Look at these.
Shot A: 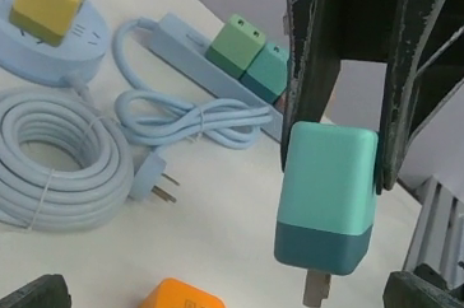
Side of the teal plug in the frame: right.
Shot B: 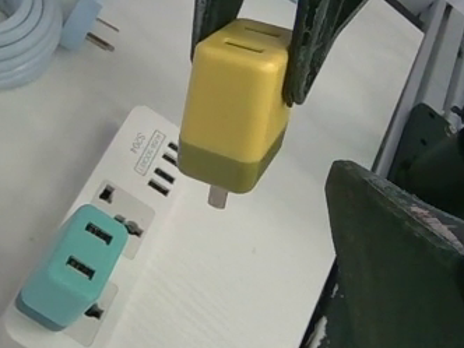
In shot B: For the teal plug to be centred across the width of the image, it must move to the right.
